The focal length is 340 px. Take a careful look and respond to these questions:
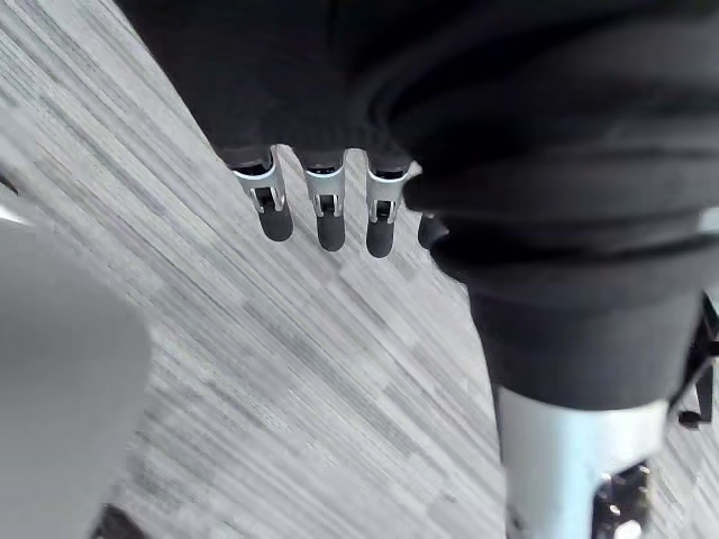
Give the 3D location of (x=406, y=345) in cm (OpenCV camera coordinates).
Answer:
(7.5, 12.8, 70.1)

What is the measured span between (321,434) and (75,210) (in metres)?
0.51

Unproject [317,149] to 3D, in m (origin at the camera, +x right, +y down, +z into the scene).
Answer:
(-0.015, -0.038, 0.097)

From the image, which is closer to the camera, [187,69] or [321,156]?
[187,69]

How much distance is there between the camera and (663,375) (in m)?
0.06

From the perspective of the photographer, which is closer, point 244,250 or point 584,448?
point 584,448

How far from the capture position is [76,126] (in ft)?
1.54

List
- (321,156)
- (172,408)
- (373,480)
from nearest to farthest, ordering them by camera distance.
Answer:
(321,156), (172,408), (373,480)

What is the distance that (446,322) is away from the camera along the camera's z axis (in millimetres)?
748

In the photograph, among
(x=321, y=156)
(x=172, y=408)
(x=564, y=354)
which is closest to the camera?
(x=564, y=354)

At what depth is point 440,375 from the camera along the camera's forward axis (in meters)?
0.74

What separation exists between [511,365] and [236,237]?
0.55m

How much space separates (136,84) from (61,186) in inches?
7.25

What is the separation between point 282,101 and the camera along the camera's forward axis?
0.08 m

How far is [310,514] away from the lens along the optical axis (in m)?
0.60

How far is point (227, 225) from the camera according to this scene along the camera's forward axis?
553 mm

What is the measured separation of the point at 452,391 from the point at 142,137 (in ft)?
2.40

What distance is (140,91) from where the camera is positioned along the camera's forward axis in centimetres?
50.4

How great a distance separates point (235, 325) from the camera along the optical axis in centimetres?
55.2

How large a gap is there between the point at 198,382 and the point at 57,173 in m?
0.35

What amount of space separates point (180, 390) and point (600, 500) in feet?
1.84

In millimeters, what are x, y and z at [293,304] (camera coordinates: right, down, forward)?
(-133, 38, 599)
